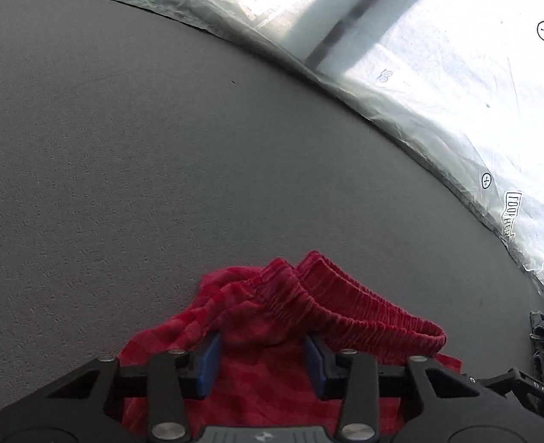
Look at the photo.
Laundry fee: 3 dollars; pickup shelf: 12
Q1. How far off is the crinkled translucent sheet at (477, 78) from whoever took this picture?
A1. 0.329 metres

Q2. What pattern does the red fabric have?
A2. It has a checked pattern in shades of red.

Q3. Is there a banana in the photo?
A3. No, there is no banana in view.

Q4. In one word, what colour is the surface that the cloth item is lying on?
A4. Grey

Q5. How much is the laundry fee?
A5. 3 dollars

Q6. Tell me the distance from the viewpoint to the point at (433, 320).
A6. 0.284 metres

